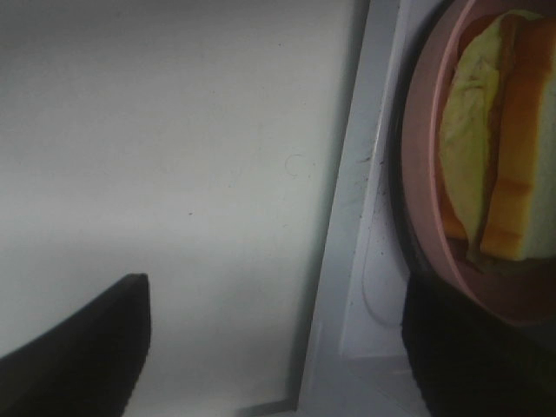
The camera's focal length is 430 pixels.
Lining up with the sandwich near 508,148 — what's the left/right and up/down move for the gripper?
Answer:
Move 4.8 inches right and 0.5 inches up to align with the sandwich near 508,148.
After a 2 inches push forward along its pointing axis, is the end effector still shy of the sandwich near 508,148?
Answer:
Yes.
